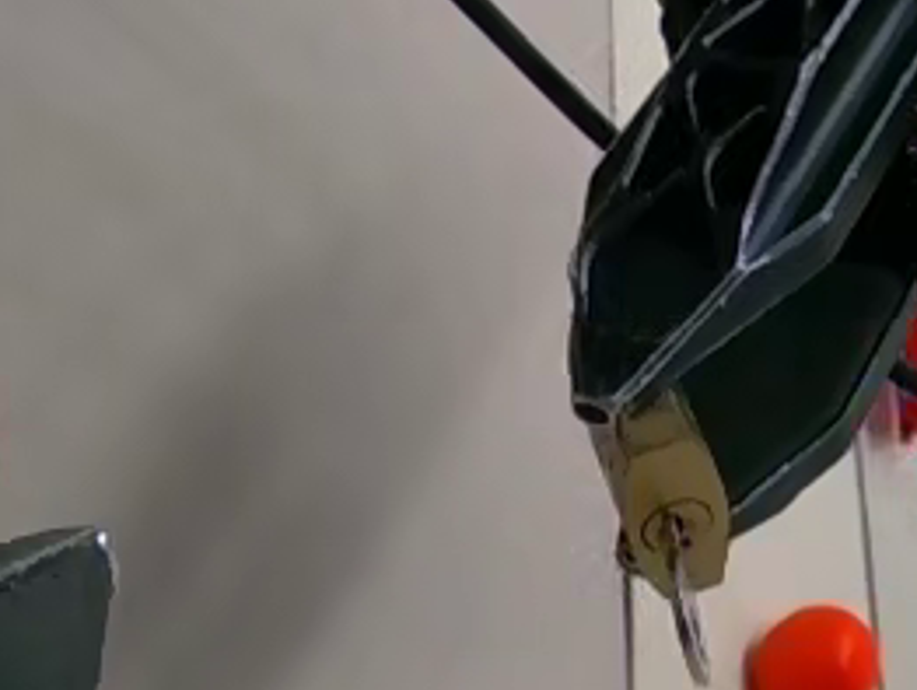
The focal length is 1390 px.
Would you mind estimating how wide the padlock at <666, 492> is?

approximately 1.0 centimeters

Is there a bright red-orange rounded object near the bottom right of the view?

Yes, there is

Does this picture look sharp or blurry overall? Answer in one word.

Blurry

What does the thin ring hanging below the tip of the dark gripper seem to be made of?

Shiny metal

